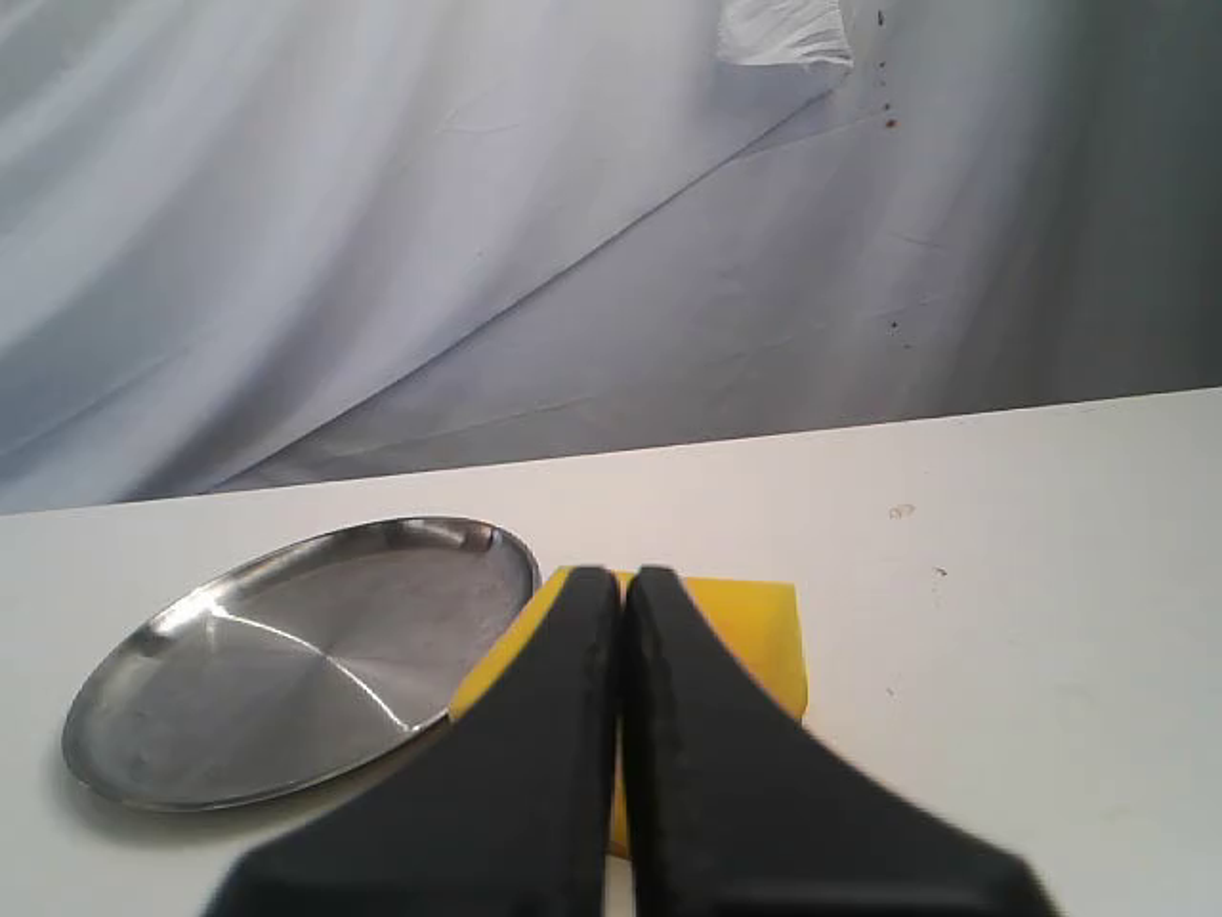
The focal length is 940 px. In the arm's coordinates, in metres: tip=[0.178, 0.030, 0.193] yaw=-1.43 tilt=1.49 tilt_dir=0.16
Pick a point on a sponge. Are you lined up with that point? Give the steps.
Sponge: at (760, 631)
Spot straight below the gripper: below the picture
Error right in the picture ≈ 0.030 m
Error up in the picture ≈ 0.222 m
Picture right, in the arm's axes = (cos(yaw), sin(yaw)) = (cos(-1.43), sin(-1.43)) = (0.140, -0.990)
Picture up, in the arm's axes = (-sin(yaw), cos(yaw)) = (0.990, 0.140)
Move = error right × picture right + error up × picture up = 0.030 × (0.140, -0.990) + 0.222 × (0.990, 0.140) = (0.224, 0.001) m
New position = tip + move = (0.178, 0.030) + (0.224, 0.001) = (0.402, 0.031) m
Distance to move = √(0.224² + 0.001²) = 0.224 m
Lined up (within 0.02 m)? 0.224 ≥ 0.02, so no
